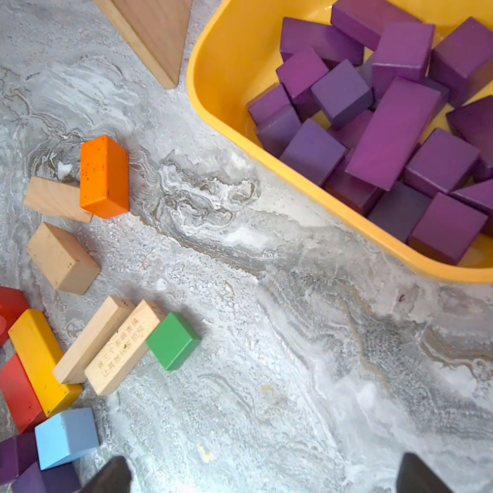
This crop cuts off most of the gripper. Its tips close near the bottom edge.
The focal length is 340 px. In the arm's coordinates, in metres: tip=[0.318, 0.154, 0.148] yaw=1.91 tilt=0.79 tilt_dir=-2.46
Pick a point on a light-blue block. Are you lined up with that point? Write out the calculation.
Light-blue block: pixel (66, 434)
Where the gripper would land if it went straight down: (328, 422)
Error right in the image ≈ -0.188 m
Error up in the image ≈ -0.013 m
Image right, in the arm's axes = (cos(yaw), sin(yaw)) = (cos(1.91), sin(1.91)) = (-0.333, 0.943)
Image up, in the arm's axes = (-sin(yaw), cos(yaw)) = (-0.943, -0.333)
Move = error right × image right + error up × image up = -0.188 × (-0.333, 0.943) + (-0.013) × (-0.943, -0.333) = (0.075, -0.173) m
Goal = tip + move = (0.318, 0.154) + (0.075, -0.173) = (0.393, -0.019) m
Distance to move = √(0.075² + (-0.173)²) = 0.189 m
Lined up (within 0.02 m)? 0.189 ≥ 0.02, so no
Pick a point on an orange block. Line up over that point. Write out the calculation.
Orange block: pixel (103, 155)
Where the gripper would land if it went straight down: (328, 422)
Error right in the image ≈ -0.180 m
Error up in the image ≈ 0.199 m
Image right, in the arm's axes = (cos(yaw), sin(yaw)) = (cos(1.91), sin(1.91)) = (-0.333, 0.943)
Image up, in the arm's axes = (-sin(yaw), cos(yaw)) = (-0.943, -0.333)
Move = error right × image right + error up × image up = -0.180 × (-0.333, 0.943) + 0.199 × (-0.943, -0.333) = (-0.128, -0.236) m
Goal = tip + move = (0.318, 0.154) + (-0.128, -0.236) = (0.190, -0.082) m
Distance to move = √((-0.128)² + (-0.236)²) = 0.268 m
Already lined up (within 0.02 m)? 0.268 ≥ 0.02, so no
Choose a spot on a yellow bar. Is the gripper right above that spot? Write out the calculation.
Yellow bar: pixel (32, 337)
Where the gripper would land if it went straight down: (328, 422)
Error right in the image ≈ -0.254 m
Error up in the image ≈ 0.057 m
Image right, in the arm's axes = (cos(yaw), sin(yaw)) = (cos(1.91), sin(1.91)) = (-0.333, 0.943)
Image up, in the arm's axes = (-sin(yaw), cos(yaw)) = (-0.943, -0.333)
Move = error right × image right + error up × image up = -0.254 × (-0.333, 0.943) + 0.057 × (-0.943, -0.333) = (0.031, -0.259) m
Goal = tip + move = (0.318, 0.154) + (0.031, -0.259) = (0.349, -0.105) m
Distance to move = √(0.031² + (-0.259)²) = 0.261 m
Lined up (within 0.02 m)? 0.261 ≥ 0.02, so no
